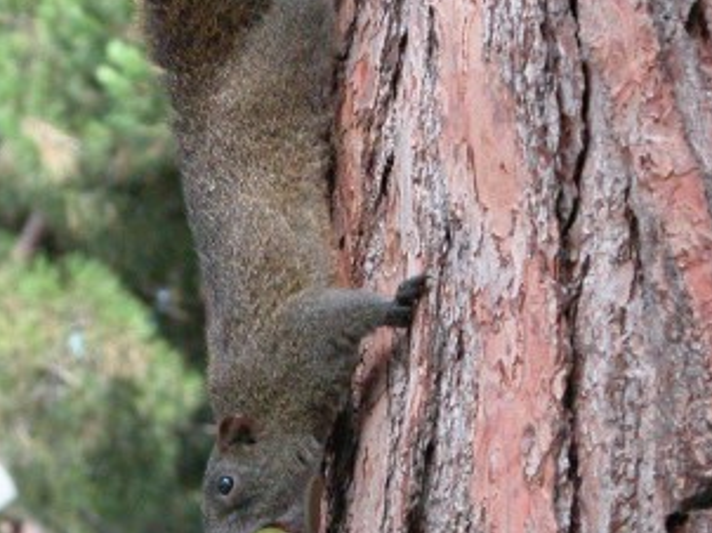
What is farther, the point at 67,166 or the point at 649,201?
the point at 67,166

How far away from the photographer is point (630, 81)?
38.4 inches

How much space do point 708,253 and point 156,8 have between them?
3.95ft

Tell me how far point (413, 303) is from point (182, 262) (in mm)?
5802

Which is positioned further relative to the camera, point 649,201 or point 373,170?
point 373,170

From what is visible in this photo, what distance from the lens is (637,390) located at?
3.10 feet

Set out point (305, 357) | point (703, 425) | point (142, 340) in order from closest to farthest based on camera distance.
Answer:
point (703, 425) < point (305, 357) < point (142, 340)

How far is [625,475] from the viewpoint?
0.94 meters

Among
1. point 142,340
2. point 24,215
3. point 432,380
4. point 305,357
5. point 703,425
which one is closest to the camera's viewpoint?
point 703,425

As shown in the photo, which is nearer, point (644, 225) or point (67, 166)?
point (644, 225)

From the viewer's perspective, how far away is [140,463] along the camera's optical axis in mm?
6691

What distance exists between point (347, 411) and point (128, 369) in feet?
17.0

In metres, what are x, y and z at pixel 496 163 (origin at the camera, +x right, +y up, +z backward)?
(0.08, 0.06, -1.06)

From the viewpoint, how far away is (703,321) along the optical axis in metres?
0.92

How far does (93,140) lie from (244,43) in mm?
4990

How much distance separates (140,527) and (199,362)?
697 millimetres

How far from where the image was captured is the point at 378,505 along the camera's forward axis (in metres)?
1.14

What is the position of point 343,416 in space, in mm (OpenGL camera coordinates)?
(-10, -111, -1389)

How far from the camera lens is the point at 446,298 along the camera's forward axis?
3.58 ft

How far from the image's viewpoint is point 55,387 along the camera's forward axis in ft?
21.9

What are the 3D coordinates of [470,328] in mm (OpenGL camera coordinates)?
(64, -35, -1060)

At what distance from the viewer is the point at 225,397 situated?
2.12 metres

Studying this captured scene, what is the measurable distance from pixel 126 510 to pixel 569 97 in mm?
6012
